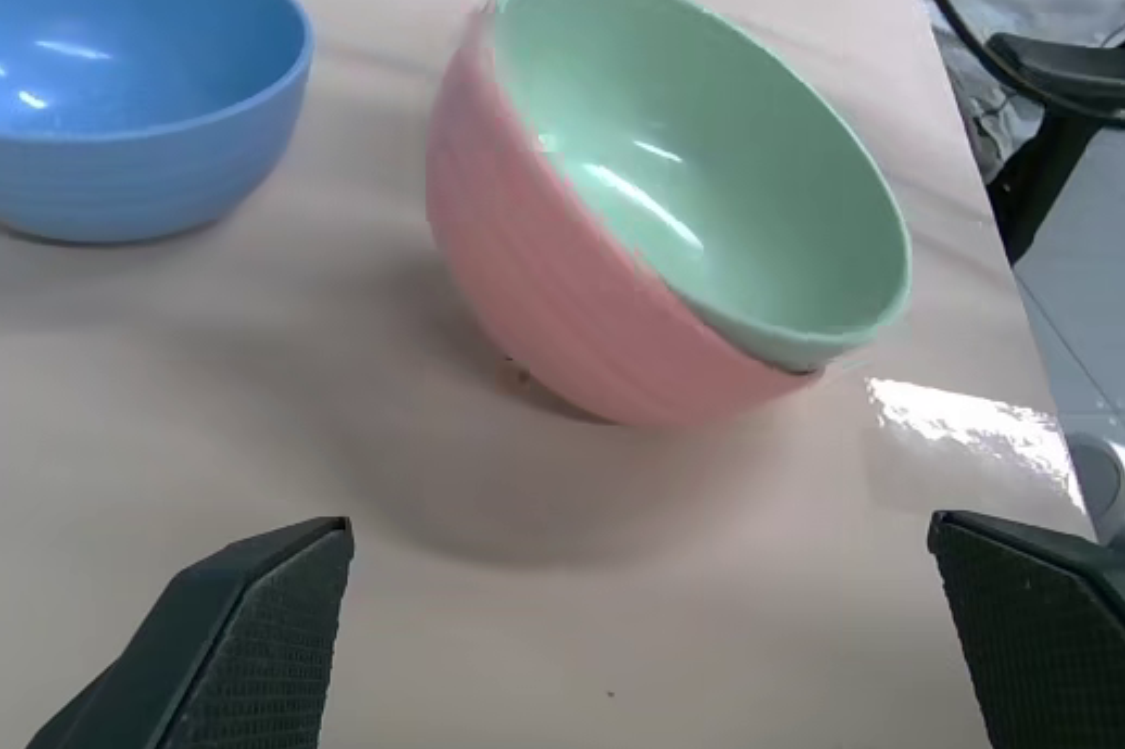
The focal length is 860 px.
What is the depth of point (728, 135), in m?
0.276
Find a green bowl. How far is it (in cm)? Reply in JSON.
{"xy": [687, 137], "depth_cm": 27.9}
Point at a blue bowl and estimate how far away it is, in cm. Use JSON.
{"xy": [98, 94], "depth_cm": 28.7}
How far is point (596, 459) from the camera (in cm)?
24.1
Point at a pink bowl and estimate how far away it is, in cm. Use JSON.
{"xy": [561, 296], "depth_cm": 19.0}
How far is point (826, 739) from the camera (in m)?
0.196
